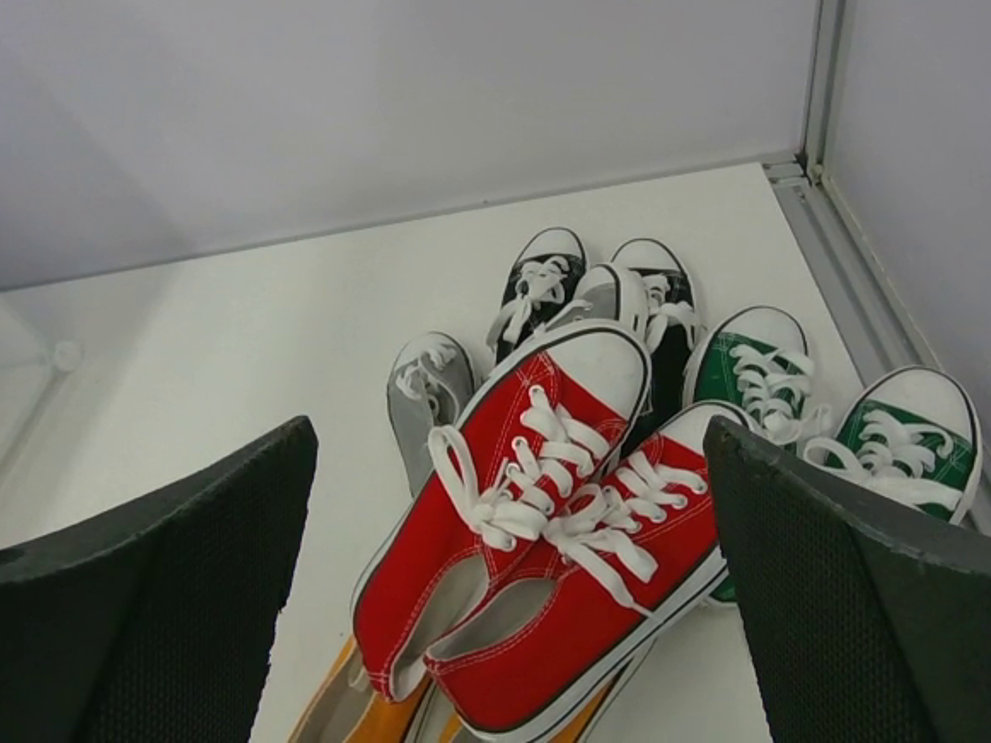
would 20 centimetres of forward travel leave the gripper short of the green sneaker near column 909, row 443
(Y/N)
N.

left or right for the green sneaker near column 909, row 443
right

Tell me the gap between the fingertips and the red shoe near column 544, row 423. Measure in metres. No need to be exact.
0.25

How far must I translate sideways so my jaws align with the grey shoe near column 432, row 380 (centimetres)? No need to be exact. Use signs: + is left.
6

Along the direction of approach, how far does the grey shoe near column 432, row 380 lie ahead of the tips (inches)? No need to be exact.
9

